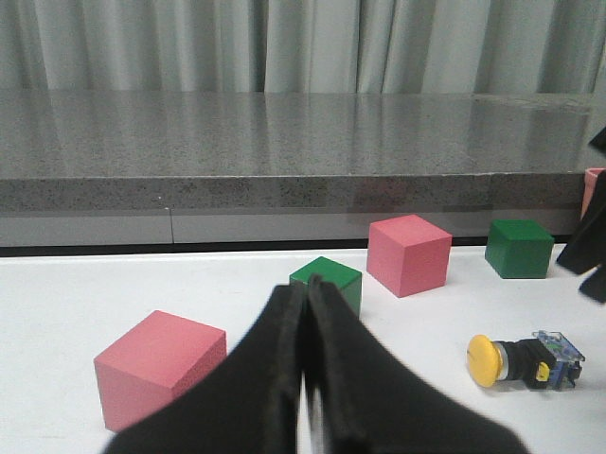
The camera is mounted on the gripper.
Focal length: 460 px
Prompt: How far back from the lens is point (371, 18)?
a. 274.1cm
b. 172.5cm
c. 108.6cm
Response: c. 108.6cm

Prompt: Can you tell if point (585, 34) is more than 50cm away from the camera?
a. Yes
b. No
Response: a. Yes

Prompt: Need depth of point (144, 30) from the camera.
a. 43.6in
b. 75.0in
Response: a. 43.6in

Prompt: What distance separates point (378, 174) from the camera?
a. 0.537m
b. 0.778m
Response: a. 0.537m

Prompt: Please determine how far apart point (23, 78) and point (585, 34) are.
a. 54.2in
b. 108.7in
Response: a. 54.2in

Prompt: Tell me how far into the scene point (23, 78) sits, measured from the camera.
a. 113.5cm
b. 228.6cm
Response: a. 113.5cm

